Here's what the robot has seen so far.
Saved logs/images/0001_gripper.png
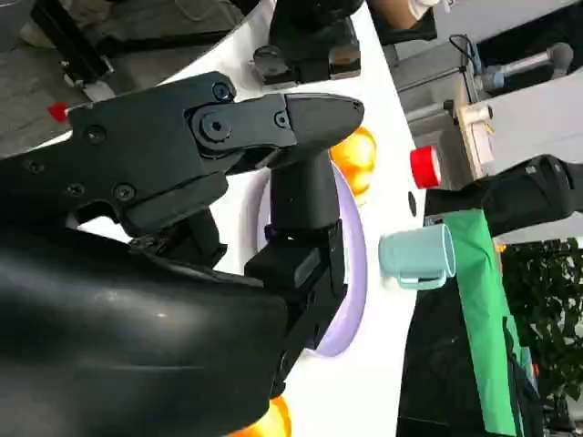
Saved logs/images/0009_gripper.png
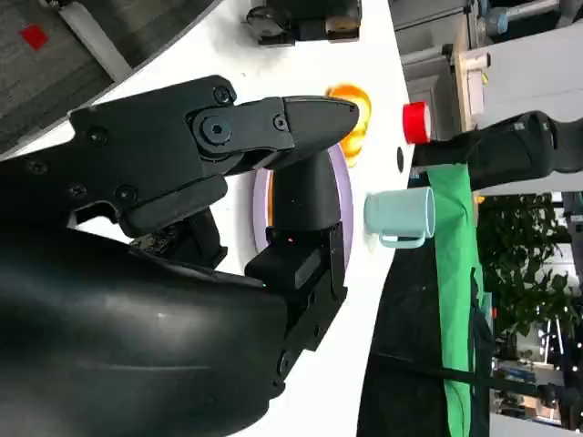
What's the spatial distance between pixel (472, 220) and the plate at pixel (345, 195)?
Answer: 0.84 m
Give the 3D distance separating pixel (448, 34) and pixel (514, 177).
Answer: 0.94 m
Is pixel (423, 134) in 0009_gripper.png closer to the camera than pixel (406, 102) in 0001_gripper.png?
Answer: yes
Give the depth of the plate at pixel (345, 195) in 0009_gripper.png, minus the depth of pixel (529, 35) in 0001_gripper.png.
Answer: -1.51 m
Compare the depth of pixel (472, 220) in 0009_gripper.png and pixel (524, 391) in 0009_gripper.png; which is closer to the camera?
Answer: pixel (524, 391) in 0009_gripper.png
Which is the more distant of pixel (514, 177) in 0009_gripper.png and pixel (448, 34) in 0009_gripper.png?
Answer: pixel (448, 34) in 0009_gripper.png
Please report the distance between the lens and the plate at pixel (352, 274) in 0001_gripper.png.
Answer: 0.41 m
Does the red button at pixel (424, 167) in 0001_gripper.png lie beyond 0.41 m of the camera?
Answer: yes
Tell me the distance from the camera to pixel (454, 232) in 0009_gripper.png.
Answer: 1.03 m
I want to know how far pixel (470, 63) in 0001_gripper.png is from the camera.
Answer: 1.91 m
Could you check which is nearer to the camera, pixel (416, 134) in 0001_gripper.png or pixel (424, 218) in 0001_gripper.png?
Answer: pixel (424, 218) in 0001_gripper.png
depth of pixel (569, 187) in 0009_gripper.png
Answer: 2.06 m
